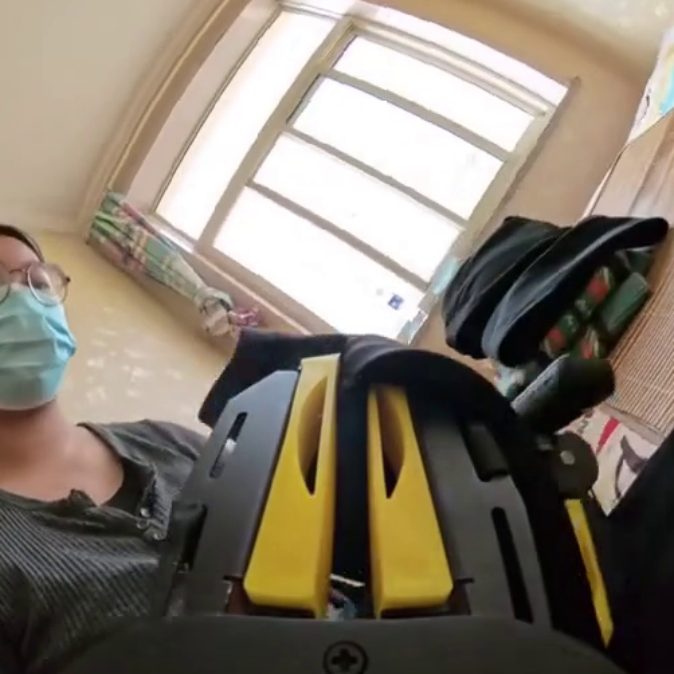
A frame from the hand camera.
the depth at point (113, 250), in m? approximately 2.133 m
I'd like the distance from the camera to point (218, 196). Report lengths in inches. approximately 87.5 in
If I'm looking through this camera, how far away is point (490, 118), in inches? approximately 68.4 in
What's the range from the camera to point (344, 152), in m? approximately 1.979 m
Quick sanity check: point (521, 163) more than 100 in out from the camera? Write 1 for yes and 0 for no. 0
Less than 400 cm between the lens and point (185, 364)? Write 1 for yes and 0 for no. 1
